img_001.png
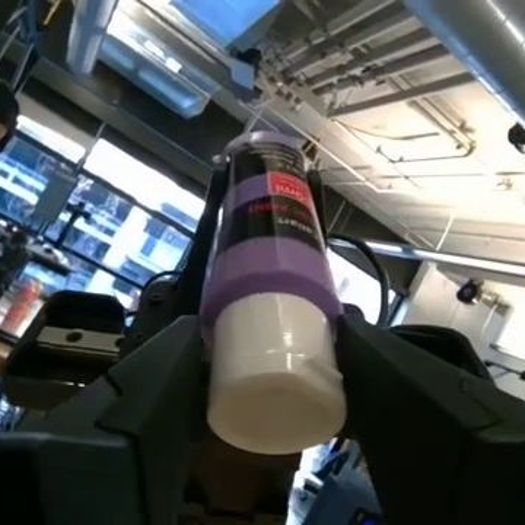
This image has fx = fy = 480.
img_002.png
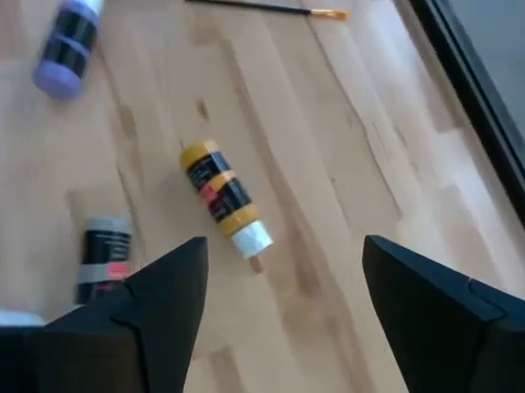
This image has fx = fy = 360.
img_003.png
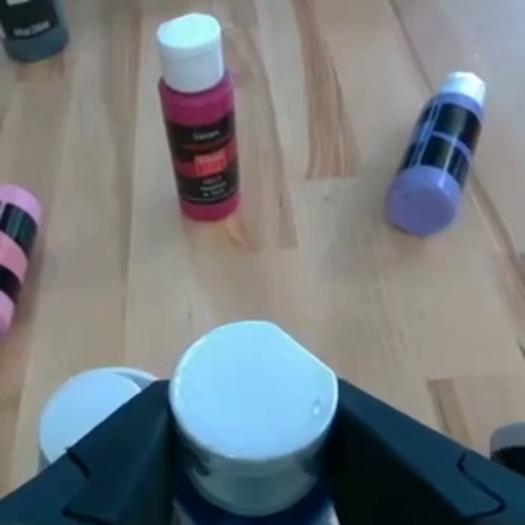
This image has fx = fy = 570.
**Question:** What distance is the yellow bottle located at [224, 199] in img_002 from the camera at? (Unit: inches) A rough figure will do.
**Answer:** About 11 in.

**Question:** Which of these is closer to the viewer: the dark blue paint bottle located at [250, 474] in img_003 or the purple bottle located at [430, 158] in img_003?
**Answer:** Pretty sure it's the dark blue paint bottle.

